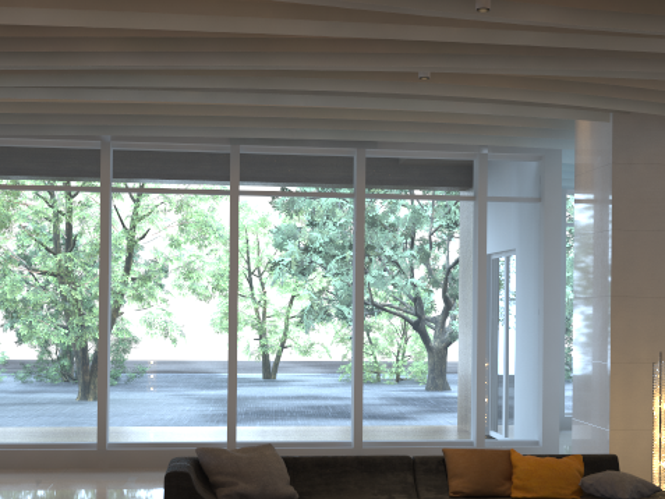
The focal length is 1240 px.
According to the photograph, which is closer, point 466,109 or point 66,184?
point 466,109

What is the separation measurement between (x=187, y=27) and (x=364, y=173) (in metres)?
5.87

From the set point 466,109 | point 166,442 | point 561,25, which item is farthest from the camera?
point 166,442

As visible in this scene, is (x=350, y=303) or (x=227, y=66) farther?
(x=350, y=303)

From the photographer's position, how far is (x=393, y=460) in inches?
376

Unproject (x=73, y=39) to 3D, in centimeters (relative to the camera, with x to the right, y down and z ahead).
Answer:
(-187, -152, 917)

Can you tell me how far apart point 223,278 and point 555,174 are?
3.90 metres

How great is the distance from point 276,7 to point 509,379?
23.4 feet

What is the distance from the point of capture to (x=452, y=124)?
12968 mm

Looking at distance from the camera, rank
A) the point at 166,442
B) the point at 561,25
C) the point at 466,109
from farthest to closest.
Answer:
the point at 166,442, the point at 466,109, the point at 561,25

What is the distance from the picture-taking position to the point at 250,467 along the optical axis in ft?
30.2

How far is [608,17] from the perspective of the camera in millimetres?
7628

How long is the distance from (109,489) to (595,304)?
16.3 ft

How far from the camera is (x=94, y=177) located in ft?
44.9

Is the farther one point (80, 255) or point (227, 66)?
point (80, 255)

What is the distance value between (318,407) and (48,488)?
3230 millimetres

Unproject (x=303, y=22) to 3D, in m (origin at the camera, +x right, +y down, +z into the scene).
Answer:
(-0.18, -1.46, 8.06)

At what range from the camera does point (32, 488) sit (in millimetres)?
11840

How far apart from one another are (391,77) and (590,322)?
3.54 meters

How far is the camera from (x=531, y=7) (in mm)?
7504

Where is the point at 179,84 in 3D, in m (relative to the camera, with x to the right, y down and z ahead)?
(-1.22, -1.32, 10.08)

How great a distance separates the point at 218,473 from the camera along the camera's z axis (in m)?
9.19

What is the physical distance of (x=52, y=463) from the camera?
1328 cm
